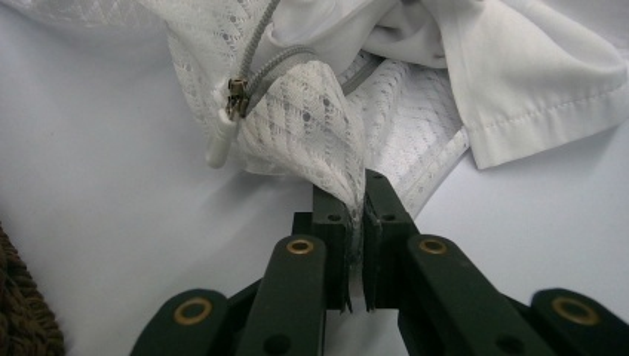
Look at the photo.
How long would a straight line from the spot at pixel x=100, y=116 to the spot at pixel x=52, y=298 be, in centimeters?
about 7.2 centimeters
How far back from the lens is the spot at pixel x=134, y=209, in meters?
about 0.111 meters
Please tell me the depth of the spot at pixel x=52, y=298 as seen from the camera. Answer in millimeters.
about 95 millimeters
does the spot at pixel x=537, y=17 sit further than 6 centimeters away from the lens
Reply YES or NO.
YES
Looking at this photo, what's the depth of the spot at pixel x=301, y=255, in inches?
about 2.6 inches
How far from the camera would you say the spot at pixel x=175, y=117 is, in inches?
about 5.2 inches
